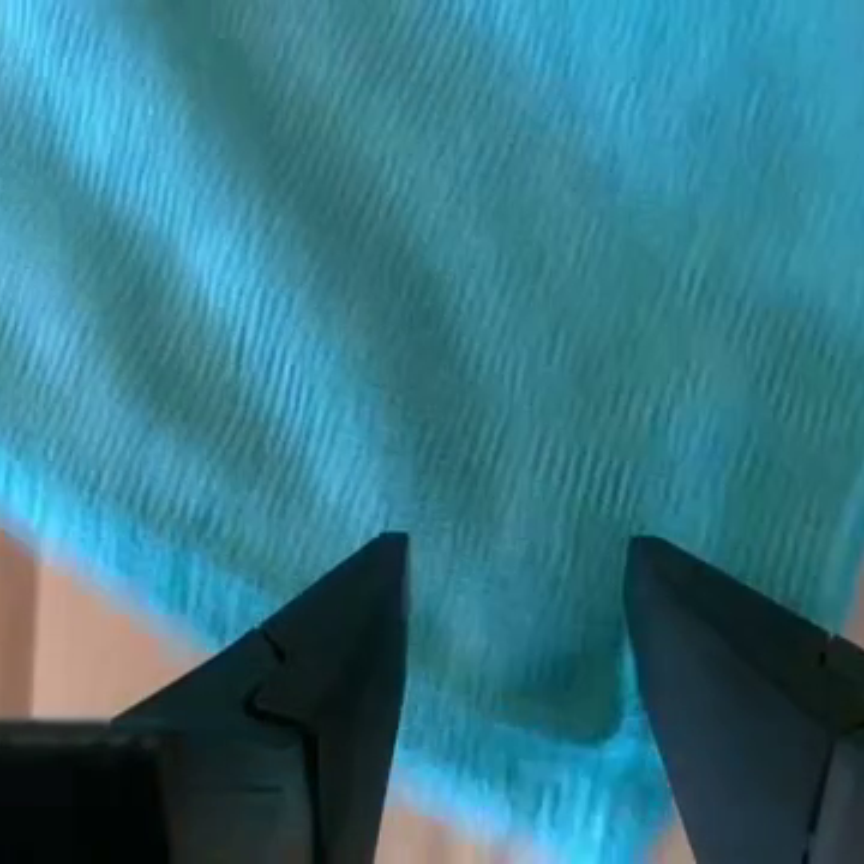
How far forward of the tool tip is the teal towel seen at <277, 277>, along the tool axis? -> about 29 millimetres
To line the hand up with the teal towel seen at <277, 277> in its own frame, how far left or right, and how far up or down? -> 40 millimetres to the left and 37 millimetres up
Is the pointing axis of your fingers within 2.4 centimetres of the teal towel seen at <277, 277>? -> no
